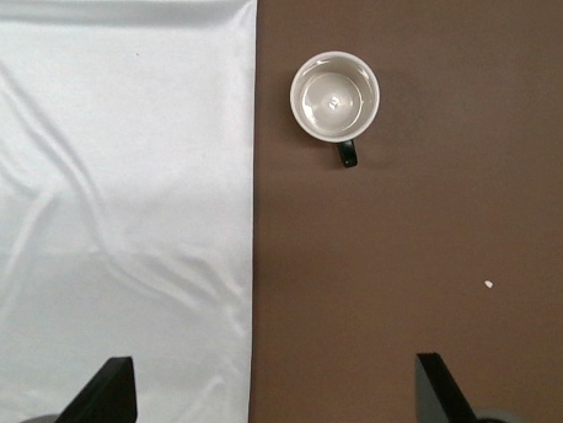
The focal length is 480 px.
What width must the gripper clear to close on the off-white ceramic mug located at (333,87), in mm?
103

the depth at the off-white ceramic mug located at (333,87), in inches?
23.0

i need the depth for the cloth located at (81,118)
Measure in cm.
60.1

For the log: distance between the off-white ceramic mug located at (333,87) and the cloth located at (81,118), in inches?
12.6

